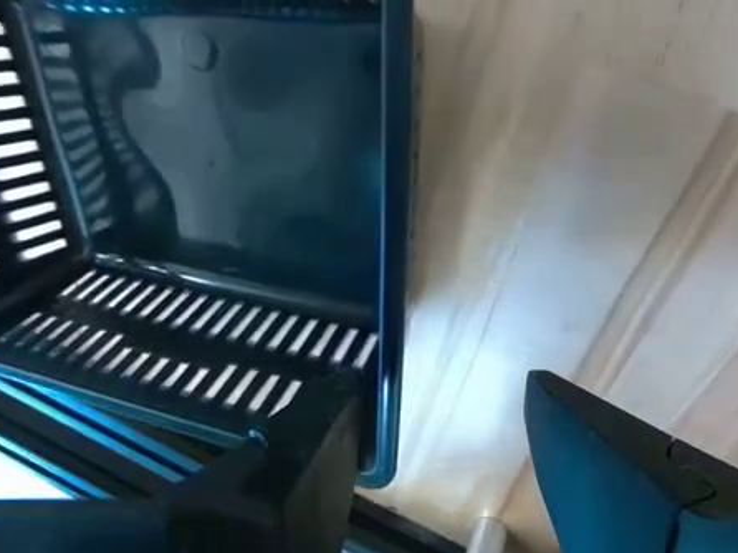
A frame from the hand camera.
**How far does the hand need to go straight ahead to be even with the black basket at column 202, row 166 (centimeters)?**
7.6 centimeters

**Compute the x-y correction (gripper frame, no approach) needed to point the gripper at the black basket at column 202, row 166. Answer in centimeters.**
left: 7.4 centimeters / up: 3.8 centimeters

